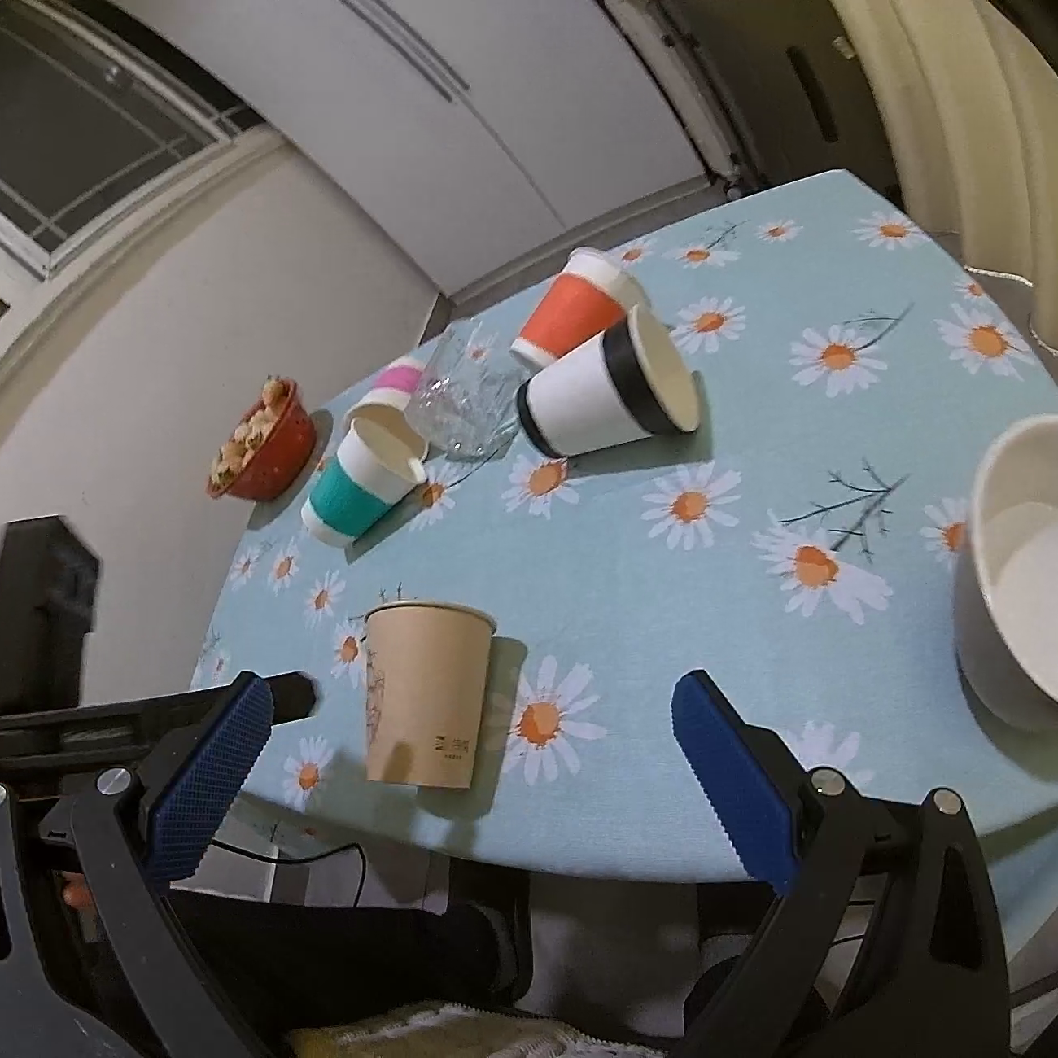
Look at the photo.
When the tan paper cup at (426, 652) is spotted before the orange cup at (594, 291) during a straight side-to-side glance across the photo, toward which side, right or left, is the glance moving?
right

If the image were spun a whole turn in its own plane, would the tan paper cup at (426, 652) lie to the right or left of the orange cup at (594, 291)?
left

